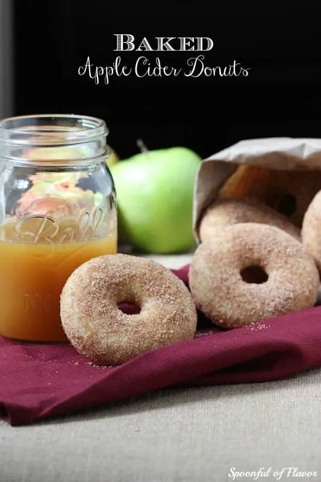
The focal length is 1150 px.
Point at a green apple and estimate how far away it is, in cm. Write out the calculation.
Location: (156, 199)
Edges: (155, 253), (160, 149)
Apparent span = √((160 − 155)² + (253 − 149)²) = 104 px
Real span ≈ 7.8 cm
Depth = focal length × real span / apparent span = 1150 × 7.8 / 104 = 86.2 cm
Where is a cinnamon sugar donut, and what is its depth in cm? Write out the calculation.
Location: (115, 325)
Edges: (61, 308), (195, 307)
Apparent span = √((195 − 61)² + (308 − 307)²) = 134 px
Real span ≈ 7.2 cm
Depth = focal length × real span / apparent span = 1150 × 7.2 / 134 = 61.8 cm
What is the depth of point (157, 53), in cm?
101.7
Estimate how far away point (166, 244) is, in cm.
87.1
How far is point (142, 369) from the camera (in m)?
0.574
